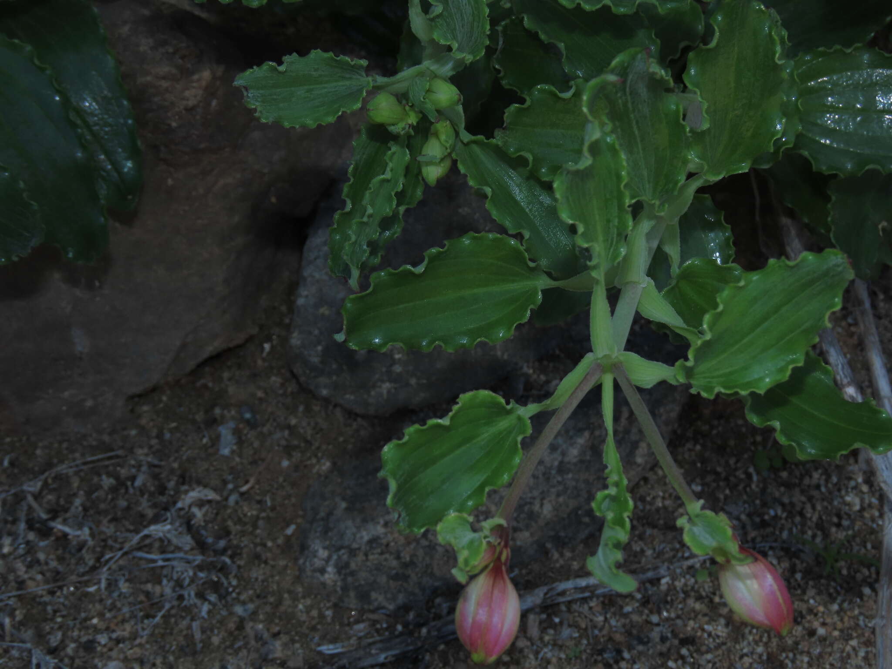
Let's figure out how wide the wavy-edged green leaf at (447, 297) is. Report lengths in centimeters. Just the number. 3.3
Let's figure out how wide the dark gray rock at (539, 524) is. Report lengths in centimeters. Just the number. 8.0
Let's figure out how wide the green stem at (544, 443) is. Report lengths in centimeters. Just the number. 0.3
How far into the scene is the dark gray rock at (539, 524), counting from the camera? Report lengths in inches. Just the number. 19.4
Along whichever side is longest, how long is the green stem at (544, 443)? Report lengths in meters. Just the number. 0.054
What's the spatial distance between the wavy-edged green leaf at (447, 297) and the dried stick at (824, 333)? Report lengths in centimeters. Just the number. 17.9
